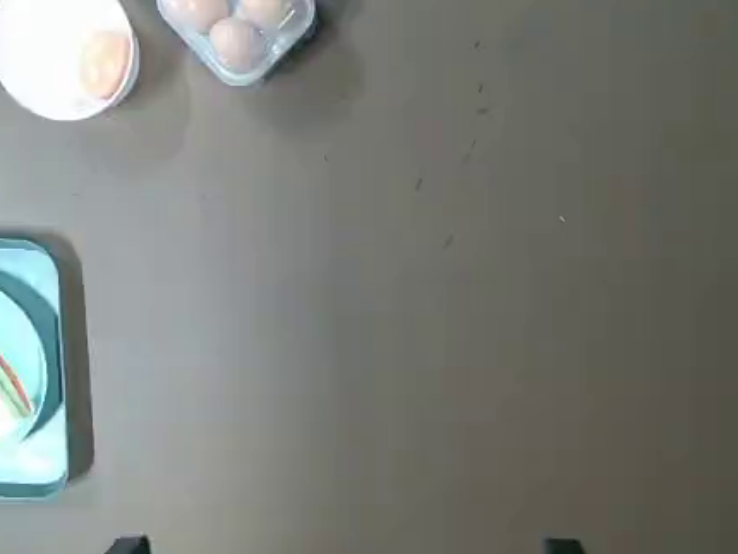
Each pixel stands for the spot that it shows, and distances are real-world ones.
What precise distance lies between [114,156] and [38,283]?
0.138m

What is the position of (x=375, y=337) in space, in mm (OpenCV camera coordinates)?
(6, 56, 615)

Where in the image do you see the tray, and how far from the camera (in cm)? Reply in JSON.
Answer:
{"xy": [54, 477], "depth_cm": 63.8}

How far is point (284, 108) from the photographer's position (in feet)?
1.948

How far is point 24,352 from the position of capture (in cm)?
61.8

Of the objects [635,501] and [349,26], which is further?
[635,501]

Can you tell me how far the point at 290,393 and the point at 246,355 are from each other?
0.180 ft

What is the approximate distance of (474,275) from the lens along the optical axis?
0.602 meters

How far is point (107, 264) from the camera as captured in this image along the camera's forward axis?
619 mm

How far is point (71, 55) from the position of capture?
574mm

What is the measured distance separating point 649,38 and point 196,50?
380mm

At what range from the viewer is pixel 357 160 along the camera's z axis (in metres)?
0.596

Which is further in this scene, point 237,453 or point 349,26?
point 237,453

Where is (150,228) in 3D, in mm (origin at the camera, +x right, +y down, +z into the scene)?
(-199, -43, 613)

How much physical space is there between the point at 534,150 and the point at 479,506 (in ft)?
1.114

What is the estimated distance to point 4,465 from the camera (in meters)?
0.640

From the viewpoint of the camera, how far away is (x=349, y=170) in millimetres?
597
